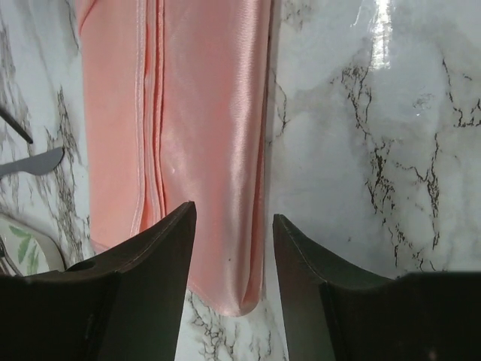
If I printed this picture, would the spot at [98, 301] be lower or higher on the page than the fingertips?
lower

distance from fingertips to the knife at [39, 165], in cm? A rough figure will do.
28

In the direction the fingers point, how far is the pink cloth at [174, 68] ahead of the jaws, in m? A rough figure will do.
0.09

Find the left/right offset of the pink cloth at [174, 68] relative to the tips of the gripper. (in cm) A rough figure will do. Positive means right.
-4

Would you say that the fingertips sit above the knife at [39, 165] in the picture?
no

